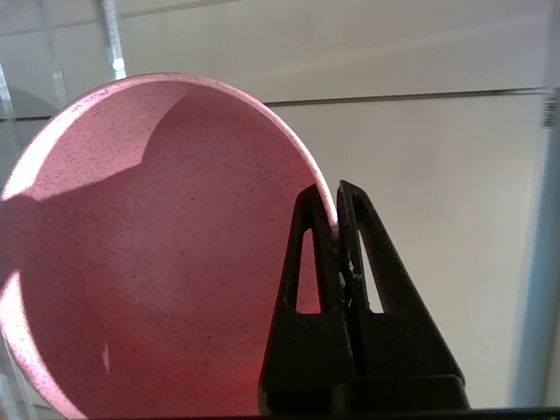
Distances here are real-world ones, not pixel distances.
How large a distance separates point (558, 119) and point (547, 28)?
0.065 metres

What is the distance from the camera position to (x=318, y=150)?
245mm

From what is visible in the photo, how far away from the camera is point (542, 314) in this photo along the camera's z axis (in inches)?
10.30

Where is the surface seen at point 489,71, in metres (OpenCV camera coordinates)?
(0.116, -0.076, 0.200)

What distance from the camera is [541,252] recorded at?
248mm

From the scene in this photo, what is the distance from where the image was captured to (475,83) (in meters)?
0.204

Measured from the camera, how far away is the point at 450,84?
0.208 meters

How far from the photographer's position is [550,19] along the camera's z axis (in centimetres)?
18.4

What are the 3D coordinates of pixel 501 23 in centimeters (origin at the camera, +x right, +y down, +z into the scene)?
(11.7, -9.9, 19.1)

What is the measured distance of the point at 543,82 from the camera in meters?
0.193

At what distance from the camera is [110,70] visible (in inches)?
10.71

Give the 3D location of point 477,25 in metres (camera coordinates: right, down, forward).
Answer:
(0.106, -0.099, 0.195)

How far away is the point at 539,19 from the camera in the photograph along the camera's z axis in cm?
18.5
